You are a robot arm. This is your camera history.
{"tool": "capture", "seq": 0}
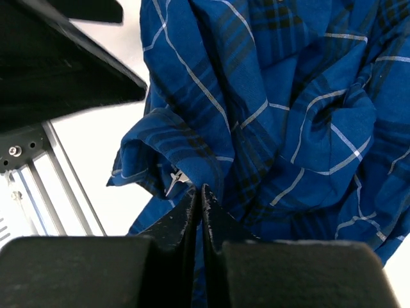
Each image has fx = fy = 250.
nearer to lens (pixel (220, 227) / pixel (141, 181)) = pixel (220, 227)
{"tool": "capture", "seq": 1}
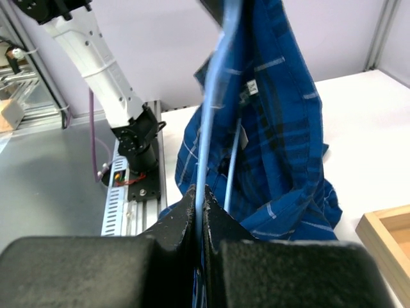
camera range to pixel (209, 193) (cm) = 13.2
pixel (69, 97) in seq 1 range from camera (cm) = 75.6
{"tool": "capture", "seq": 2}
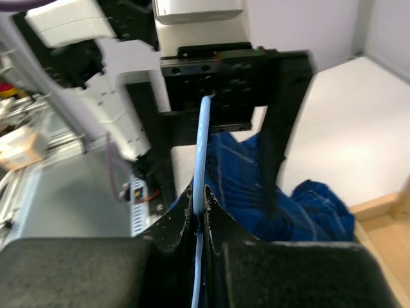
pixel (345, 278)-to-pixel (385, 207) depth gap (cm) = 43.3
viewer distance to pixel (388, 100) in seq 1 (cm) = 67.2
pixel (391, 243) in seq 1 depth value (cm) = 34.7
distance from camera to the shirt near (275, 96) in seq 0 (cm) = 22.1
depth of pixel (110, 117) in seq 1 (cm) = 46.9
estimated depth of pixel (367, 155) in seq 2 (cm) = 58.4
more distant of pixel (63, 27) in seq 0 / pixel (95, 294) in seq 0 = pixel (63, 27) in seq 0
